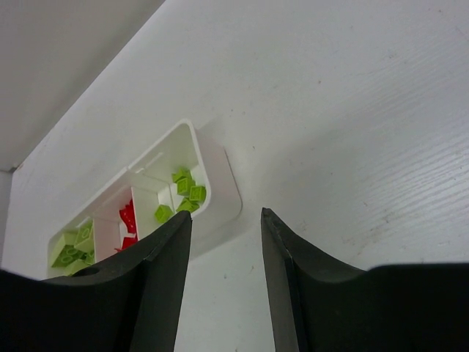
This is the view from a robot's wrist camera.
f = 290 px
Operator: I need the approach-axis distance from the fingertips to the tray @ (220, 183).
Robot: approximately 0.082 m
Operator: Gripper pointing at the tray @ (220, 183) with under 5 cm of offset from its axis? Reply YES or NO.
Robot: NO
